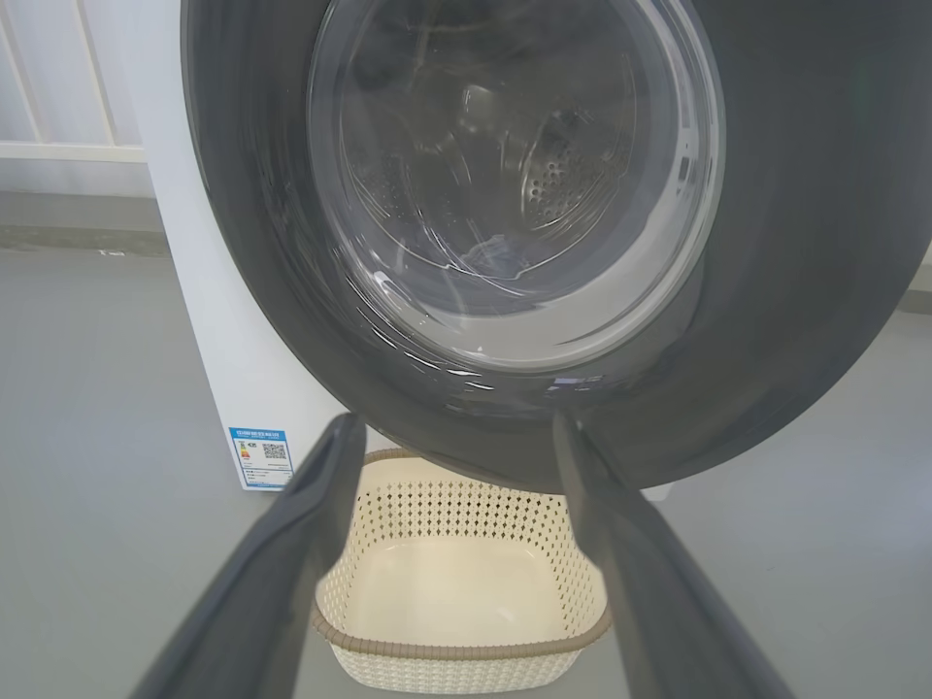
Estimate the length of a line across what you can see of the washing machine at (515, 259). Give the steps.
Real size ≈ 51.6 cm
Edge pixels: (174, 259), (920, 259)
Apparent size = 920 − 174 = 746 px
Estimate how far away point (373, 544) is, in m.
0.549
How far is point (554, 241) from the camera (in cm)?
44.8
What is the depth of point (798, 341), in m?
0.250
